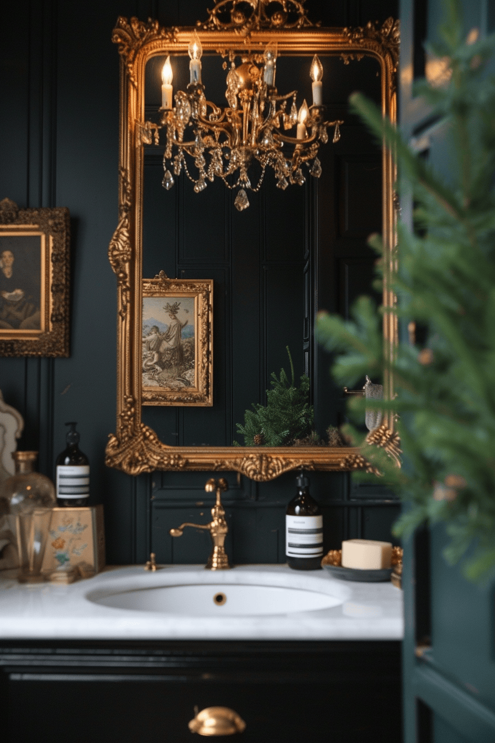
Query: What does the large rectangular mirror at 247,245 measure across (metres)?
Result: ~0.537 m
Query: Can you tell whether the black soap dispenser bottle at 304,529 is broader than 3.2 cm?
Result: yes
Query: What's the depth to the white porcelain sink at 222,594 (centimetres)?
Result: ~186.2 cm
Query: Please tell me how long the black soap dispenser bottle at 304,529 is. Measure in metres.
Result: ~0.182 m
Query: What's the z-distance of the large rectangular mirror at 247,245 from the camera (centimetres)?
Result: ~195.8 cm
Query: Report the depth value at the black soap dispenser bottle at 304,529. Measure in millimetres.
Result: ~1875 mm
